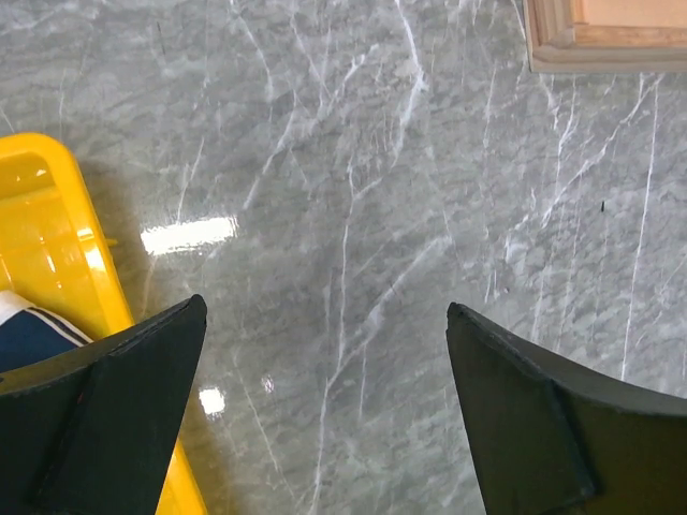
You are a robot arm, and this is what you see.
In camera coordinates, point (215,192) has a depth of 30.4 centimetres.
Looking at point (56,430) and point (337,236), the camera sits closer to point (56,430).
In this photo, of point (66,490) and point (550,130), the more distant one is point (550,130).
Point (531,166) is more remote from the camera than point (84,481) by 28.9 centimetres.
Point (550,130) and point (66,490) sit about 41.4 centimetres from each other.
